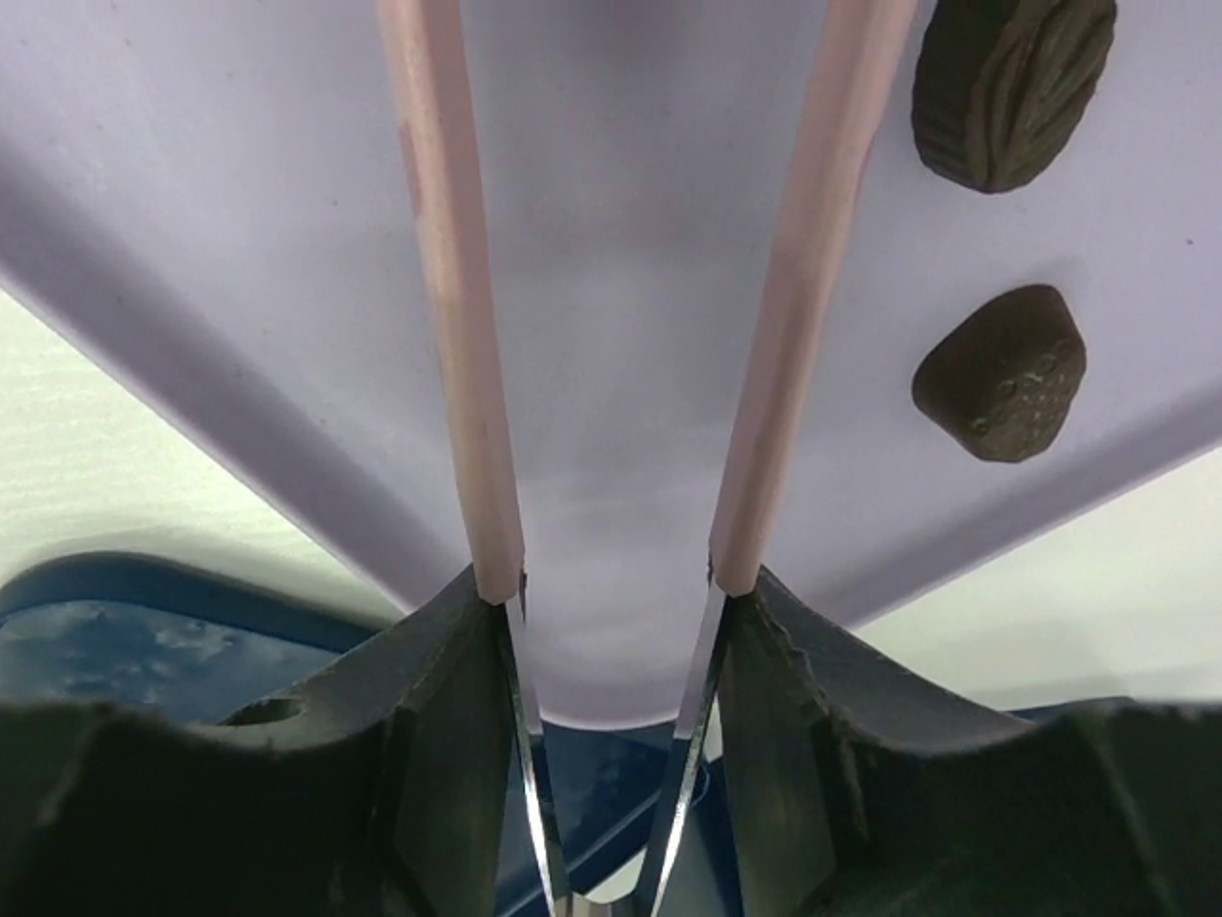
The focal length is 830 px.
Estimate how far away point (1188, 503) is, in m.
0.223
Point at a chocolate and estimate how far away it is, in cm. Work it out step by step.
Location: (1012, 52)
Endpoints: (913, 96), (1091, 96)
Apparent size = 1091 − 913 = 178 px
Actual size ≈ 2.5 cm
Depth = focal length × actual size ÷ apparent size = 830 × 2.5 ÷ 178 = 11.7 cm
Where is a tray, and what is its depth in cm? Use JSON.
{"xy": [142, 148], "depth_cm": 10.6}
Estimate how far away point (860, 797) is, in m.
0.054
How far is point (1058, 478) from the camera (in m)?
0.193
